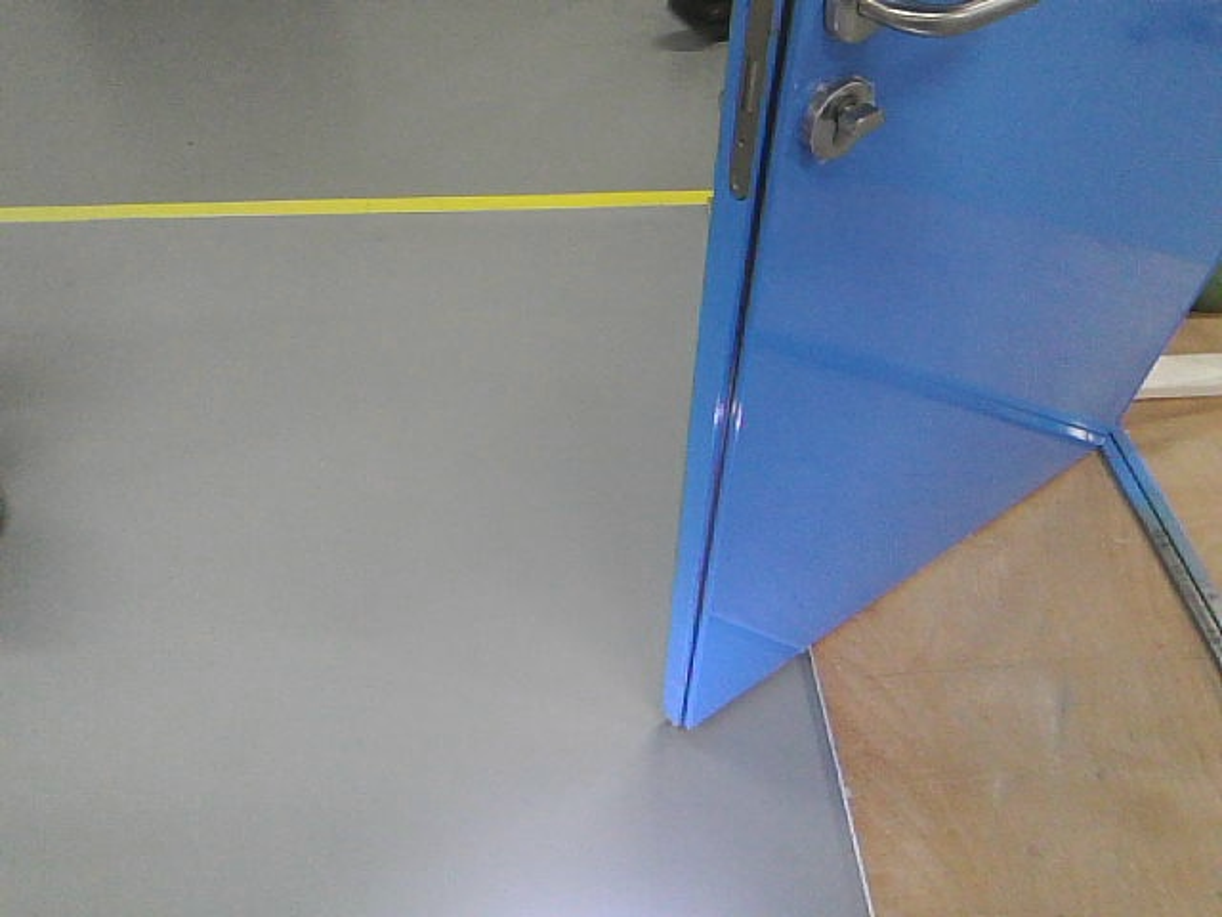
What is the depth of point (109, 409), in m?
1.774
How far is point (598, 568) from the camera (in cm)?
152.2
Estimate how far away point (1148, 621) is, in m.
1.402
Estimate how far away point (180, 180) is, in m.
2.305
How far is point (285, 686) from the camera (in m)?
1.405
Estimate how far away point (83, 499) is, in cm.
161.7
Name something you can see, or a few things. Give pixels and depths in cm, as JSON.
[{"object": "white wooden base rail", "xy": [1173, 375], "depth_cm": 169.8}, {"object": "wooden base platform", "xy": [1032, 728], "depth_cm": 132.1}]
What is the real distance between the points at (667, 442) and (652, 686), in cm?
48.4
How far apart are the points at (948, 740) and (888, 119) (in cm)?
94.1
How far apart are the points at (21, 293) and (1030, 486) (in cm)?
199.3
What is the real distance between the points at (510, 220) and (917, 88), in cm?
154.4
